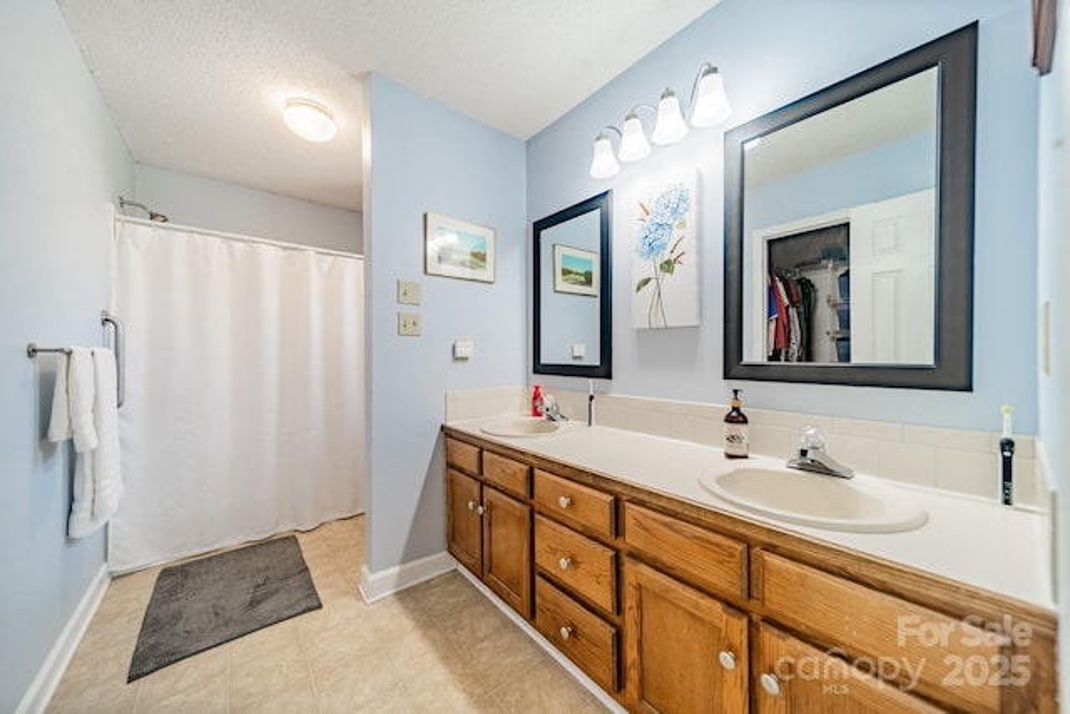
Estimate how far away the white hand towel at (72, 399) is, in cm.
132.8
